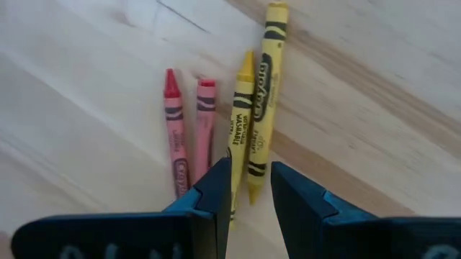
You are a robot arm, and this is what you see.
- On a slide of this picture viewed from its reverse side, which way from the yellow crayon near <268, 76> is the red-pink crayon near <173, 101>, right or left?
- right
- Suppose the yellow crayon near <268, 76> gets packed so it sits right over the red-pink crayon near <173, 101>. In the photo, does the yellow crayon near <268, 76> move right or left?
- left
